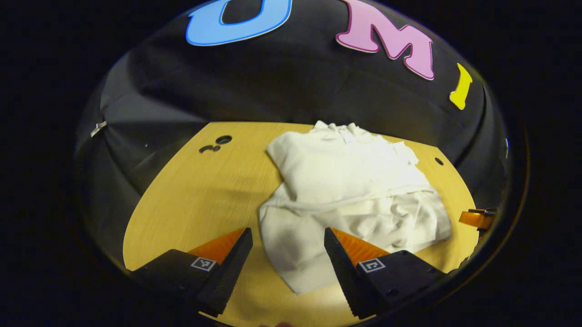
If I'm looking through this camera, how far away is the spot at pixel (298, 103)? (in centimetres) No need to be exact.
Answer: 41 centimetres.
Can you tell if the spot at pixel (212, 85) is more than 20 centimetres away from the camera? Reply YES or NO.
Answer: YES.
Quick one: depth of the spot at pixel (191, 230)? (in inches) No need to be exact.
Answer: 8 inches.
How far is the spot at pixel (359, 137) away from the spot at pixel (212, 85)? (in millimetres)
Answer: 510 millimetres.
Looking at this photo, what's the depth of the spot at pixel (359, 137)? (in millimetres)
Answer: 433 millimetres.
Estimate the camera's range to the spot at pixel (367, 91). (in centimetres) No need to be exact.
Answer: 33 centimetres.
